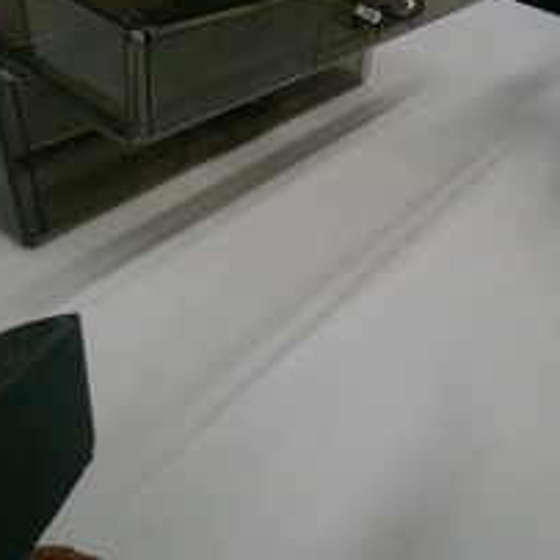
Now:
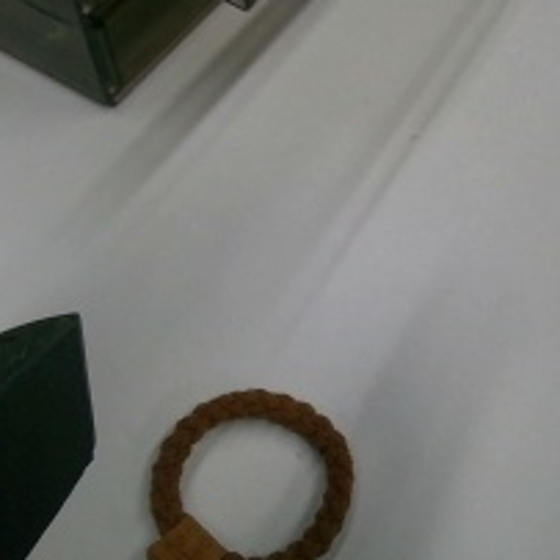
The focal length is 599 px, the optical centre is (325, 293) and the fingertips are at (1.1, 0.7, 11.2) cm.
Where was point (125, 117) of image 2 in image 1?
[40, 259]
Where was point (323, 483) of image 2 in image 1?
out of view
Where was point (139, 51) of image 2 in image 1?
[71, 203]
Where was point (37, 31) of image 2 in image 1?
out of view
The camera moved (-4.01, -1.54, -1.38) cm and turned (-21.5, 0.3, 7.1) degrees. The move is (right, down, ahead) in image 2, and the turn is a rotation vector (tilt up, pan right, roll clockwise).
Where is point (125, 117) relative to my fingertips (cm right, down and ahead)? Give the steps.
Match in image 1: (40, 259)
Lens distortion: small
Corrected for the turn = (40, 259) rotated by (21.5, -0.3, -7.1) degrees = (-6, 58)
Shift in x = -6 - 125 = -131 px
Pixels from centre = -6 - 325 = -331 px
Depth = (focal length · move right - pixels from centre · move ahead) / shift = (599 · (-4.01) - (-331) · (-1.38)) / (-131) = (-2401.99 - 456.78) / (-131) = -2858.77 / (-131) = 21.8 cm
Right of the camera = (x - centre x) · depth / focal length = (125 - 325) · 21.8 / 599 = -7.3 cm
Down from the camera = (y - centre y) · depth / focal length = (117 - 293) · 21.8 / 599 = -6.4 cm
Offset = (right, down, depth) - fingertips = (-7.3, -6.4, 21.8) - (1.1, 0.7, 11.2) = (-8.4, -7.1, 10.6) cm
Between the fingers? no
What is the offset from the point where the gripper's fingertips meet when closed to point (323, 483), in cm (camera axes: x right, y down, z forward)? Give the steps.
Match in image 1: out of view, so can't triangulate
Depth ≈ 16.7 cm
Right of the camera = (x - centre x) · depth / focal length = (323 - 325) · 16.7 / 599 = -0.1 cm
Down from the camera = (y - centre y) · depth / focal length = (483 - 293) · 16.7 / 599 = 5.3 cm
Offset = (right, down, depth) - fingertips = (-0.1, 5.3, 16.7) - (1.1, 0.7, 11.2) = (-1.2, 4.6, 5.5) cm
Between the fingers? no
